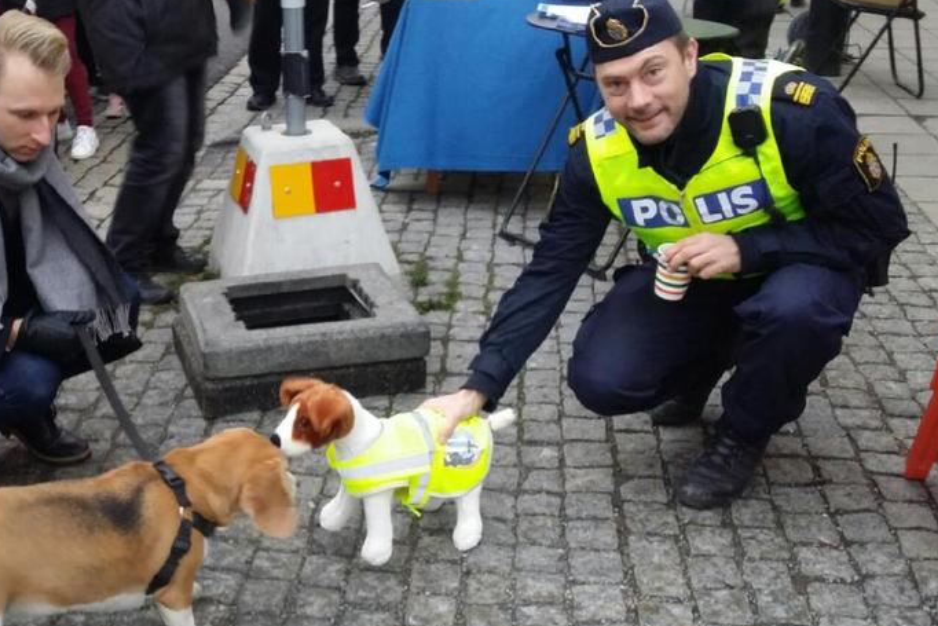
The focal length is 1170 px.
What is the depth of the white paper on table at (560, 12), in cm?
554.3
